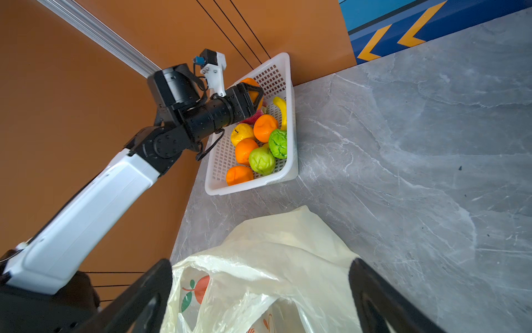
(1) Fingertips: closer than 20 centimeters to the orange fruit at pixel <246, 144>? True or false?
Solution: False
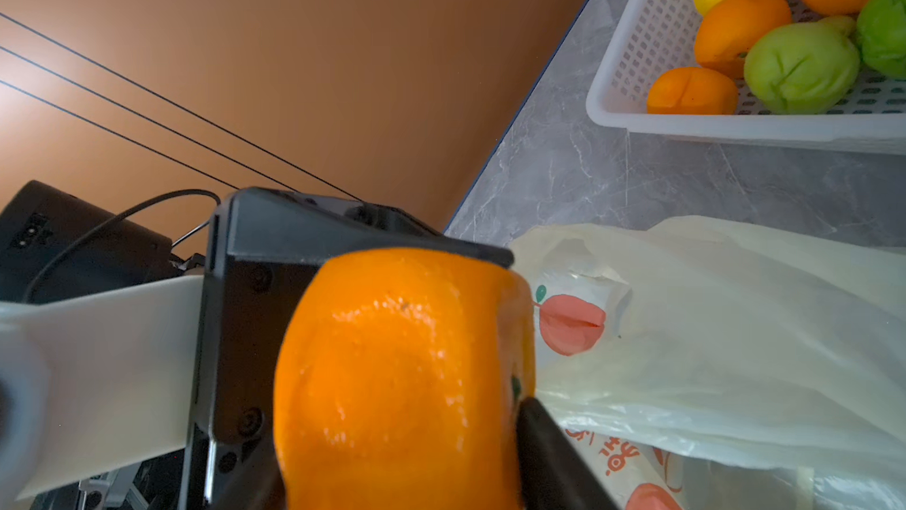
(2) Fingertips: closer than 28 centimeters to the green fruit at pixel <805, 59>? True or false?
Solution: False
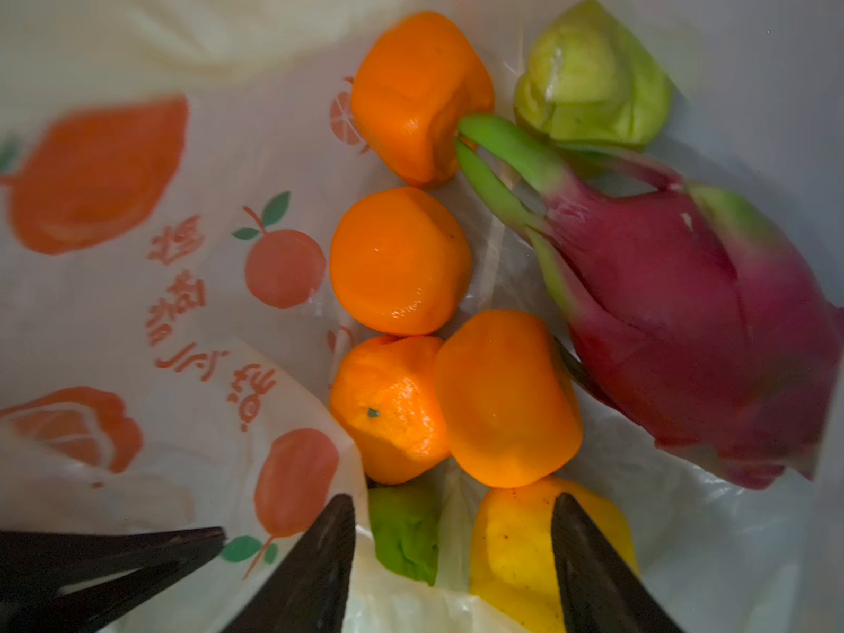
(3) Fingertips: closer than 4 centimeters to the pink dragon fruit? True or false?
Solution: False
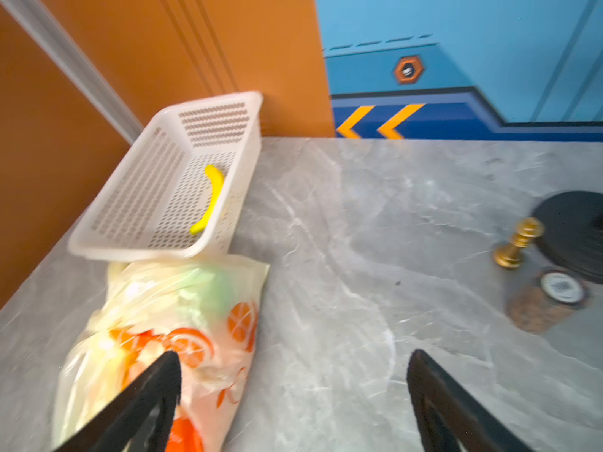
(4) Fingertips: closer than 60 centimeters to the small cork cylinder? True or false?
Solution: True
